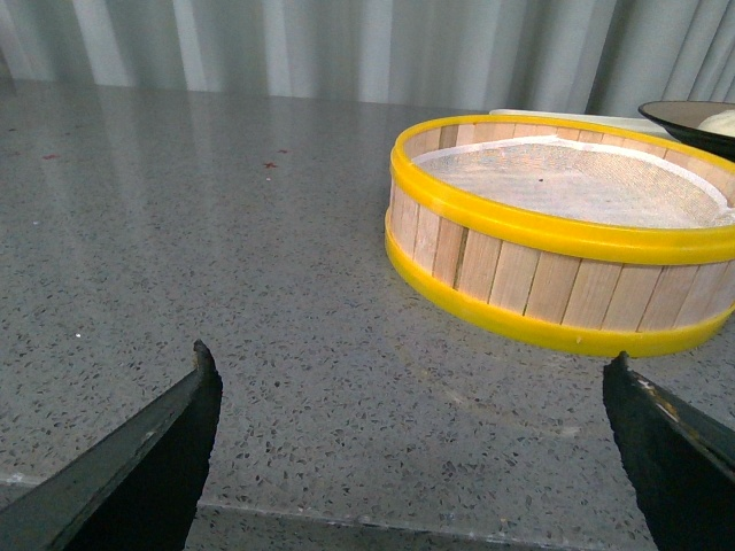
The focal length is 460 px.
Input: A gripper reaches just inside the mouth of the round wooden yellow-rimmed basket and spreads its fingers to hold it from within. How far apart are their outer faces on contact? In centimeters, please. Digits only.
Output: 22.3
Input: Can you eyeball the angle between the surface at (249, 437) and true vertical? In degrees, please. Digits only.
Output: 90
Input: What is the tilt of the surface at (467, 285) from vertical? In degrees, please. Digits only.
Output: 2
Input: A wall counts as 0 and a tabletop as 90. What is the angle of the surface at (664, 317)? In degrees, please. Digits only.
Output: 1
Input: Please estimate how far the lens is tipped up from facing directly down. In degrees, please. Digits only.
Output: 59
